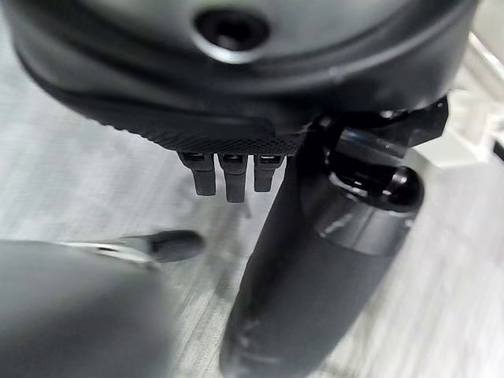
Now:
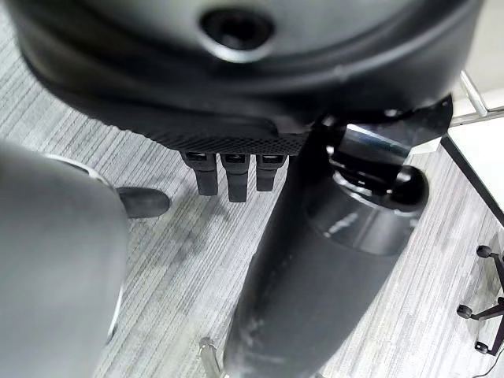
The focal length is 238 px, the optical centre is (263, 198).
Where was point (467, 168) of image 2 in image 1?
out of view
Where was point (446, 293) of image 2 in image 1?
out of view
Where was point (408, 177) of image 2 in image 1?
on the gripper
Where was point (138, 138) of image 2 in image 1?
[178, 181]
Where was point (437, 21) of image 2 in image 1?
on the gripper
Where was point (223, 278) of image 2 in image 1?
hidden
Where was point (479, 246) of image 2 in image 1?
out of view
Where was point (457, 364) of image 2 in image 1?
out of view
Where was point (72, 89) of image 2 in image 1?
on the gripper
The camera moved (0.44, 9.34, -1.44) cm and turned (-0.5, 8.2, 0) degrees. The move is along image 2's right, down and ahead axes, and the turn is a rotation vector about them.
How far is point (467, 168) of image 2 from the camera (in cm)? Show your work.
Same point in image 1: out of view, so can't triangulate
Estimated depth ≈ 108.2 cm
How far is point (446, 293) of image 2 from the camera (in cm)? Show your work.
Same point in image 1: out of view, so can't triangulate
Estimated depth ≈ 108.4 cm
